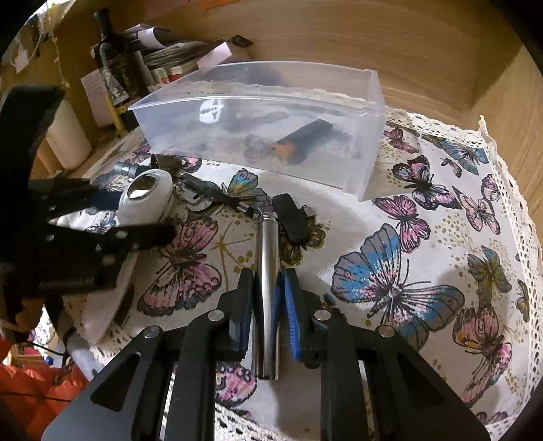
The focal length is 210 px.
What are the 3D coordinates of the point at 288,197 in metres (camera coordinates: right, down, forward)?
(0.017, -0.021, 0.159)

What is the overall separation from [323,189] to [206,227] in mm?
98

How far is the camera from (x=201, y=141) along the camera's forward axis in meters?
0.187

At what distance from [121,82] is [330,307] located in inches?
17.18

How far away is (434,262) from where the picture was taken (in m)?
0.115

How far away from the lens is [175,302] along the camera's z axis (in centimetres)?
12.0

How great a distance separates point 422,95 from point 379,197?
28.1cm

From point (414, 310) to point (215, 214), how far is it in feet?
0.522

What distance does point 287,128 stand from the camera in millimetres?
138

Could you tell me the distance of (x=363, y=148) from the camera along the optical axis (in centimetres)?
12.3

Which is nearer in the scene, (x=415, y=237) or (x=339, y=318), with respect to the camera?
(x=339, y=318)

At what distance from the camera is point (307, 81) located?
24.0cm

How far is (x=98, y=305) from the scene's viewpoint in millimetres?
111

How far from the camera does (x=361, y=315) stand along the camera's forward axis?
105 mm

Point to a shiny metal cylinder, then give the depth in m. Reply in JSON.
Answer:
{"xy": [266, 292], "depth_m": 0.108}

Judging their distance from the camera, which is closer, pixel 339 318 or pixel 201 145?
pixel 339 318

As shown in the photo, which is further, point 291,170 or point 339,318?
point 291,170

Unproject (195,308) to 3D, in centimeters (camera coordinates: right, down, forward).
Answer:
(-4.3, 5.1, 11.7)
